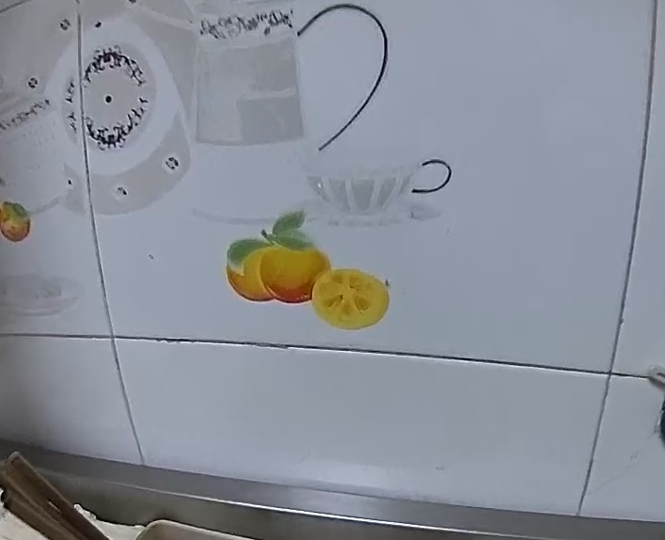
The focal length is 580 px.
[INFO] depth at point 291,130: 31.9 centimeters
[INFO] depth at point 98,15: 32.7 centimeters
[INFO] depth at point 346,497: 37.9 centimeters
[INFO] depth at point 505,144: 29.0 centimeters
